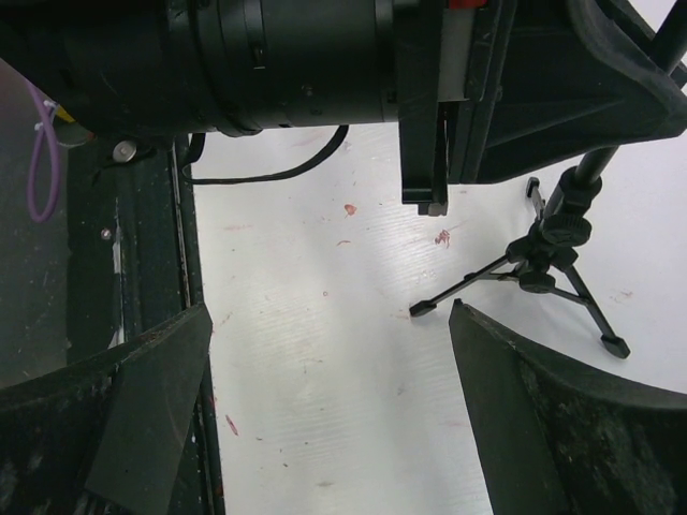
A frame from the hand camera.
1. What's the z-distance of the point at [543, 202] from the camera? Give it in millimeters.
The depth is 373 millimeters.
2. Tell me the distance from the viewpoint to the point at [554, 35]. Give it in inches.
Depth: 4.4 inches.
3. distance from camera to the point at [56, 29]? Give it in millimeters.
Depth: 114 millimeters.
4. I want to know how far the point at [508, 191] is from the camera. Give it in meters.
Looks like 0.386 meters.
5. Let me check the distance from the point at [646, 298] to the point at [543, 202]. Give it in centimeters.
Around 11.2 centimeters, point to point.
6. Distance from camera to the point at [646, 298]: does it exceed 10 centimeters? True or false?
True.
